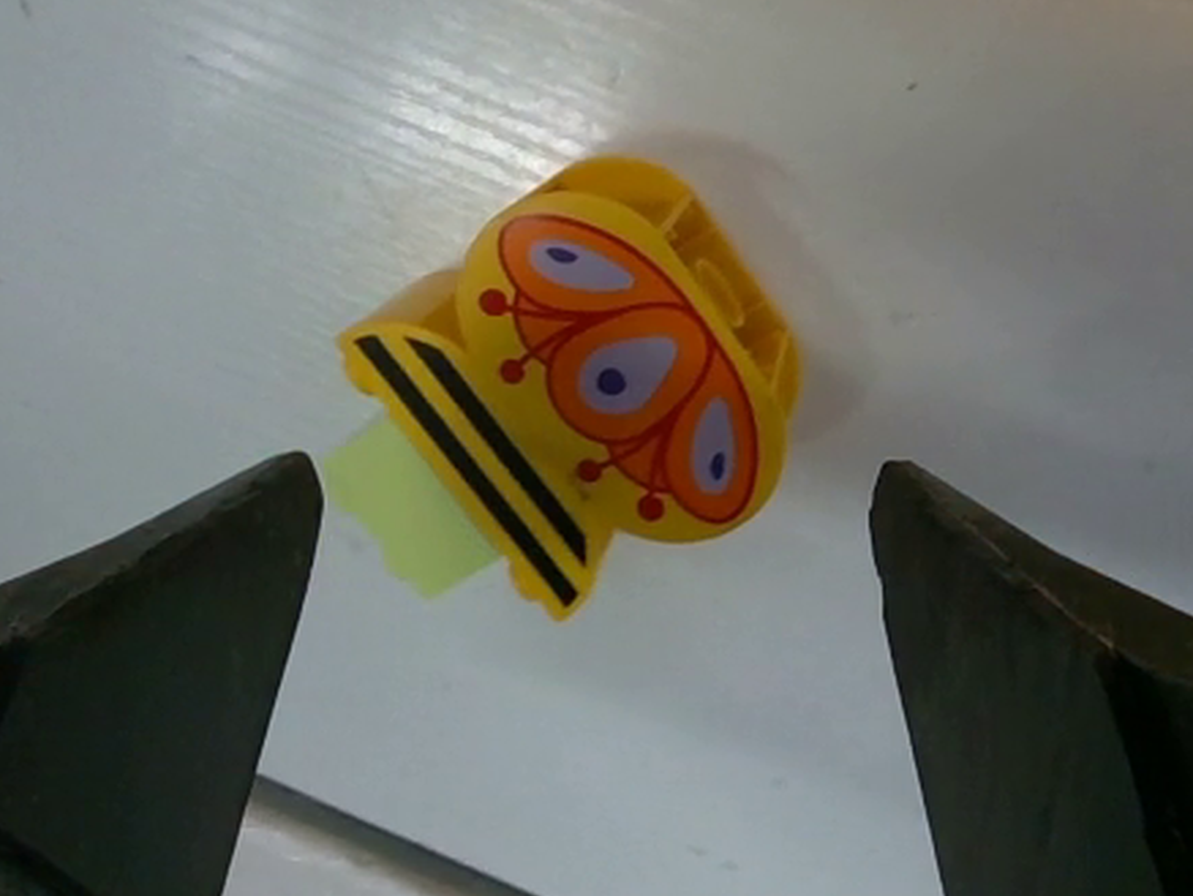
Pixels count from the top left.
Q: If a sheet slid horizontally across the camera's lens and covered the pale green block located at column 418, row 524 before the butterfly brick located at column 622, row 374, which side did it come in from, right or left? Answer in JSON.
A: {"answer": "left"}
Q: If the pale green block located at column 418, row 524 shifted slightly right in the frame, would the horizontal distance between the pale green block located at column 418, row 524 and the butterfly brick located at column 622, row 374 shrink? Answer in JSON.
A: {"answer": "yes"}
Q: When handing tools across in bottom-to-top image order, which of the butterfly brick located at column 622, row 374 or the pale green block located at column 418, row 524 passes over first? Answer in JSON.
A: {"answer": "the pale green block"}
